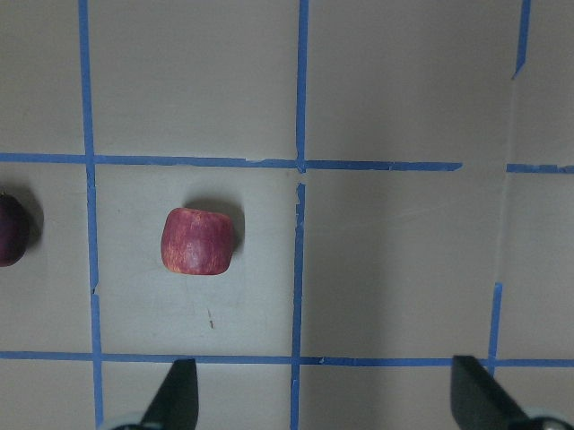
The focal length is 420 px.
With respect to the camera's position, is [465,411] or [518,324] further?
[518,324]

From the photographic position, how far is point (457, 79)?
0.46 m

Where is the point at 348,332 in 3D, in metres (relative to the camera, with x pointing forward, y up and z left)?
(0.504, -0.141, -0.072)

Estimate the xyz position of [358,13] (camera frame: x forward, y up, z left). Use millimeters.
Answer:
(450, 220, -75)

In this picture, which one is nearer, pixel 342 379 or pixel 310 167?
pixel 310 167

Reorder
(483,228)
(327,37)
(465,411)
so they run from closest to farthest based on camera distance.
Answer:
(465,411), (327,37), (483,228)

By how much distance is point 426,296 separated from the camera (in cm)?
49.8

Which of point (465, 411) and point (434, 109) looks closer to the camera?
point (465, 411)

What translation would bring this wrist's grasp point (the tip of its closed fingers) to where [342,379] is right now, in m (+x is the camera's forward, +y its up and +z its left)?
(0.352, -0.143, -0.053)

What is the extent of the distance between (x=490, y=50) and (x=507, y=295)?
0.929 ft

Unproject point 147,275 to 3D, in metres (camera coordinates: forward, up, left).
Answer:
(0.492, -0.070, 0.168)

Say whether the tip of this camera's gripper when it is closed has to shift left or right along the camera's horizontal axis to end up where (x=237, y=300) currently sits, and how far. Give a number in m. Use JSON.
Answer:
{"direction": "left", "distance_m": 0.075}

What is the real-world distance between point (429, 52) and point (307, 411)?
1.470 feet

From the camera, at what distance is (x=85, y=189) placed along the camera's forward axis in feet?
1.56

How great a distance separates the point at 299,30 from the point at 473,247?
317mm

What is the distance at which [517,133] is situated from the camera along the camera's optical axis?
1.542ft

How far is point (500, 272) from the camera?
495 mm

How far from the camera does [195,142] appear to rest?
469 mm

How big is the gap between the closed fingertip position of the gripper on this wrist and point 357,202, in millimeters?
335

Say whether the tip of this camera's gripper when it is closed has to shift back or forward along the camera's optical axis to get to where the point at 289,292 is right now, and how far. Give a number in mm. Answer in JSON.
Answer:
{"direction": "forward", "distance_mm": 336}

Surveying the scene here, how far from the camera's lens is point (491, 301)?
0.50 metres

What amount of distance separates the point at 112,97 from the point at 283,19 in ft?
0.68

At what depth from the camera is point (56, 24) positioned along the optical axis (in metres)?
0.45

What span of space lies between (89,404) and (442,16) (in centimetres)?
61.5

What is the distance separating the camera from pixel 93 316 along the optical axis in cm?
49.7

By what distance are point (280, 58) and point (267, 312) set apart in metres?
0.29

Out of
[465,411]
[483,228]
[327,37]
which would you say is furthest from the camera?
[483,228]
